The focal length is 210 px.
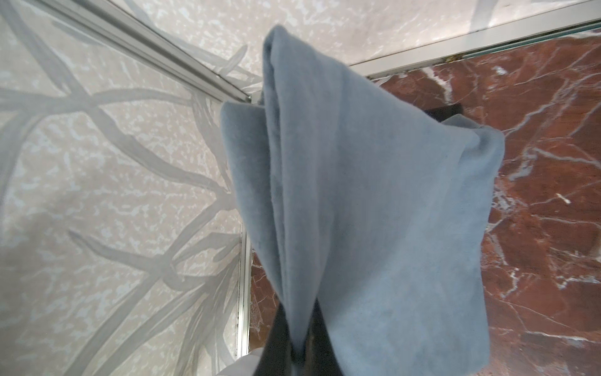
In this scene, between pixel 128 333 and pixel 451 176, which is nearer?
pixel 451 176

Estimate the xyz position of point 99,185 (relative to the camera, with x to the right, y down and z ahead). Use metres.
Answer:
(-0.247, -0.002, 0.259)

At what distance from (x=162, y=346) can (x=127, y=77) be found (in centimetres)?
37.0

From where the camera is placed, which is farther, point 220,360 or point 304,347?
point 220,360

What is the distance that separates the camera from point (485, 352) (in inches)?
8.19

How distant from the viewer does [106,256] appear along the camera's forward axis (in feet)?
0.872

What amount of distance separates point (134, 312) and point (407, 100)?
46.4 centimetres

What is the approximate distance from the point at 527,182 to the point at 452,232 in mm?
114

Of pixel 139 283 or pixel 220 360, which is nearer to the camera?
pixel 139 283

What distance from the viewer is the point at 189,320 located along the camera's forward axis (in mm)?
362

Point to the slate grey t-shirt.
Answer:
(357, 195)

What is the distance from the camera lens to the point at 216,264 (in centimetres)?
41.1

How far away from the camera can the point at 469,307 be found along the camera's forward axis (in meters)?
0.198

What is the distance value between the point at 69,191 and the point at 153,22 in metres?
0.216

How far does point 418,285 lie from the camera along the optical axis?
0.596 ft

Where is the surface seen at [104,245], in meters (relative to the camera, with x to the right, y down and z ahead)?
(-0.245, 0.069, 0.264)

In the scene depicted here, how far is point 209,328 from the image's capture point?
0.399 metres

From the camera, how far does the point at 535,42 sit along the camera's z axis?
231 mm
